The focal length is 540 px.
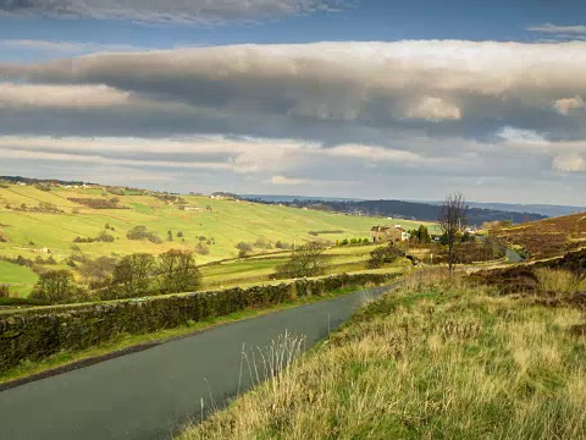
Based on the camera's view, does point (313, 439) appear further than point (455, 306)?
No

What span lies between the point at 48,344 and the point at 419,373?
15276 millimetres

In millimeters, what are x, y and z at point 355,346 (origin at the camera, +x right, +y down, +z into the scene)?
(1455, 2929, 12462)

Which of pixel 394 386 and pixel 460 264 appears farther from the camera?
pixel 460 264

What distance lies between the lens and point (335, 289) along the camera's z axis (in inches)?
2069

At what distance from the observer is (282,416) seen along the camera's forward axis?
295 inches

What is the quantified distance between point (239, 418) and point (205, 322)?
77.2 ft

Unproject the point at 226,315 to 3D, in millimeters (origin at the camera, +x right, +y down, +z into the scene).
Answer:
(-4123, 5944, 33235)

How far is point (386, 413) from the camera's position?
7.15m

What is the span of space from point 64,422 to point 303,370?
5.69 m

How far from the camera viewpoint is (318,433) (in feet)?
21.2

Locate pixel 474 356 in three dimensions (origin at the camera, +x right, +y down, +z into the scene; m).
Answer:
(3.65, 2.74, 10.86)

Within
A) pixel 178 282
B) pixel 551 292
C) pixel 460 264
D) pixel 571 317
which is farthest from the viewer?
pixel 460 264

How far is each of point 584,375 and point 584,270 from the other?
20.1m

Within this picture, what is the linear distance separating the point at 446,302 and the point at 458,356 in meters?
13.2

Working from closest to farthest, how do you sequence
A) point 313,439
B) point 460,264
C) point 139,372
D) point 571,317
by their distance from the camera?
point 313,439, point 571,317, point 139,372, point 460,264

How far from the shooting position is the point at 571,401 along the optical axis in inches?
276

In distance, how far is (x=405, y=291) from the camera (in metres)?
32.7

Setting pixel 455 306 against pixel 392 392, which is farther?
pixel 455 306

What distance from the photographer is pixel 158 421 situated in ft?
38.7

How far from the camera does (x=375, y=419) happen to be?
6934 millimetres

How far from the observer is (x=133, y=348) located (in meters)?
22.7

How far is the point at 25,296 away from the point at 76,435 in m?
74.6
